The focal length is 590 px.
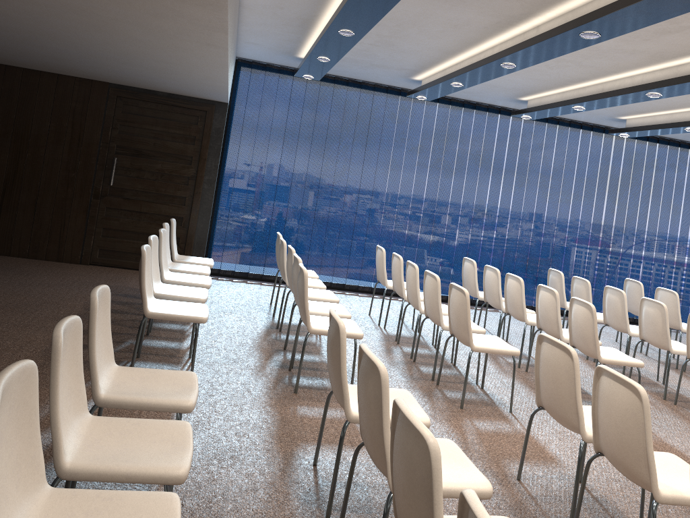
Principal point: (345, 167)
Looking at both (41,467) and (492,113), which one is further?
(492,113)

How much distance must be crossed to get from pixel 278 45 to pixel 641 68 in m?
4.08

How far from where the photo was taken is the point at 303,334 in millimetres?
6014

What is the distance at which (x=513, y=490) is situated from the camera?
10.9 feet

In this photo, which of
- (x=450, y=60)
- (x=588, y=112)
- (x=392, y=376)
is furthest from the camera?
(x=588, y=112)

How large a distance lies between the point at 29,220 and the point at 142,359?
13.6 ft

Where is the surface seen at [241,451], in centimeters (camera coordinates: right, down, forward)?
(-58, 158, 329)

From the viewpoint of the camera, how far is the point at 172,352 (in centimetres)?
482

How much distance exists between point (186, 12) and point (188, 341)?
9.64ft

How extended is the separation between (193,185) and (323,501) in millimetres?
5801

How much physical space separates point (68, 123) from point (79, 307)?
120 inches

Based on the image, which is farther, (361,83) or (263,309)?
(361,83)

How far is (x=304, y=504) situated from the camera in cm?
285

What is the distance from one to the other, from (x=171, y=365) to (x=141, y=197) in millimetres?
4003

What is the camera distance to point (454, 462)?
98.6 inches

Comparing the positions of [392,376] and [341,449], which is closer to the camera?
[341,449]

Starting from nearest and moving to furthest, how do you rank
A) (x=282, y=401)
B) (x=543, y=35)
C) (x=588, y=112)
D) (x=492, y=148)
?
(x=282, y=401), (x=543, y=35), (x=588, y=112), (x=492, y=148)

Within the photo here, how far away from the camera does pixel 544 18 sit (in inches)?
191

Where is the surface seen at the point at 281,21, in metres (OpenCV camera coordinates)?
(-0.67, -1.53, 6.19)

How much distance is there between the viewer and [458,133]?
30.1ft

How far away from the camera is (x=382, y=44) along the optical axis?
6488mm

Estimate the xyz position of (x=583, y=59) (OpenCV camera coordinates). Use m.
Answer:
(2.38, -1.08, 5.91)

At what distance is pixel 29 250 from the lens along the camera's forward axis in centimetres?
773
